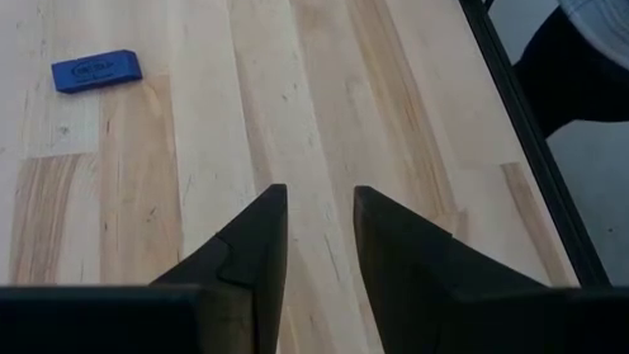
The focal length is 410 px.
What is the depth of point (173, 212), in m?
0.23
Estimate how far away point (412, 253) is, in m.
0.07
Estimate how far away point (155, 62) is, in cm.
26.3
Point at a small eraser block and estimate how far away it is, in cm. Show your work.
Position in the image: (107, 69)
Endpoints: (55, 80), (137, 63)
Apparent size = sqrt((137 - 55)**2 + (80 - 63)**2) = 84 px
True size ~ 4.8 cm
Depth = focal length * true size / apparent size = 410 * 4.8 / 84 = 23.4 cm
